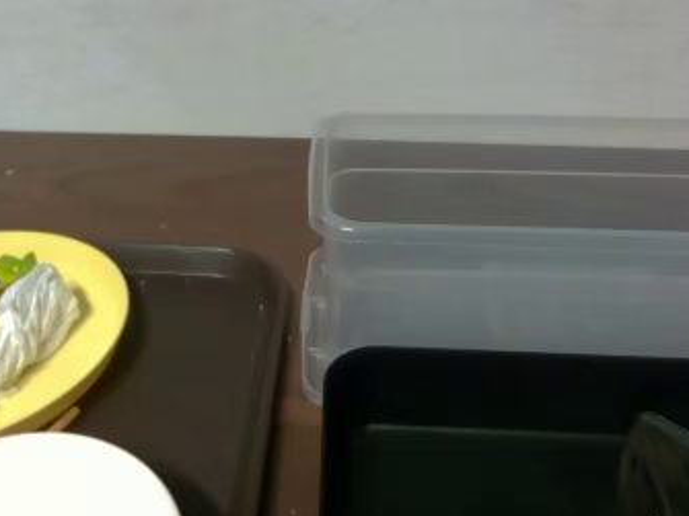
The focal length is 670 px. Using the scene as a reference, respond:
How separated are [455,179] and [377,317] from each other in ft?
0.39

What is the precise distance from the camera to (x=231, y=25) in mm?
562

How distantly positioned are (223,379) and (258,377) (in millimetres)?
18

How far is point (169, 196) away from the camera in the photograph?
514 millimetres

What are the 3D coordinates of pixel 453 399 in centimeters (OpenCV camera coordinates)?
(5.0, 6.6, 32.0)

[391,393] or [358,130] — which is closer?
[391,393]

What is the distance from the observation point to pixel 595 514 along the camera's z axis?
0.951 feet

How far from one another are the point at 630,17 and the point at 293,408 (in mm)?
438

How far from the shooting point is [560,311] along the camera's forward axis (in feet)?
1.14

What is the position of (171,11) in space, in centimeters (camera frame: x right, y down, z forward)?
(-14.9, -21.3, 55.5)

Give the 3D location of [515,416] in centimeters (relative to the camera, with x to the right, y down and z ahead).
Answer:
(7.9, 7.4, 32.4)

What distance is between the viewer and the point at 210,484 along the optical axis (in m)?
0.29

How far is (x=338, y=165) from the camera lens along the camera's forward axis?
38.8 cm

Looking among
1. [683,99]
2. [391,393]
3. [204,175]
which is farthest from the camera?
[683,99]

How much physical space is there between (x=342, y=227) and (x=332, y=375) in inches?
2.63

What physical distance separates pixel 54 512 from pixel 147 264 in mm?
204

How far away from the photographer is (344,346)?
34.1 cm

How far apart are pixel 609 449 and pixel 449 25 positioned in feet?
1.23

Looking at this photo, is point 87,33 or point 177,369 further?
point 87,33

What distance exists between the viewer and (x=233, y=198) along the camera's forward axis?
0.52 m

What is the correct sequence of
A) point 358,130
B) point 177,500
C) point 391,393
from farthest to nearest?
point 358,130
point 391,393
point 177,500

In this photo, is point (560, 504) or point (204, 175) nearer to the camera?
point (560, 504)

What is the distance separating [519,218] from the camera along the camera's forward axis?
1.344 feet
